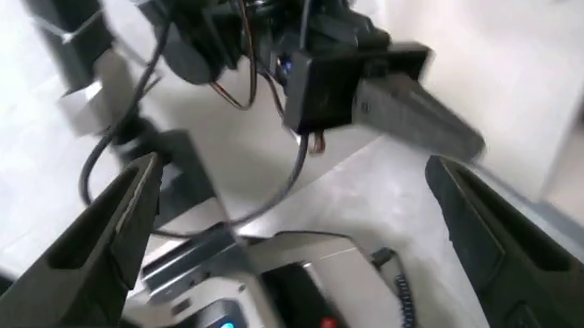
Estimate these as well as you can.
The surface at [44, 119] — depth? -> 65.8 centimetres
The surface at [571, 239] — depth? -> 70.6 centimetres
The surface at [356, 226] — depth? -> 94.2 centimetres
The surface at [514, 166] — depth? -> 69.7 centimetres
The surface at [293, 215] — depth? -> 103.2 centimetres
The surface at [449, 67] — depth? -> 69.1 centimetres
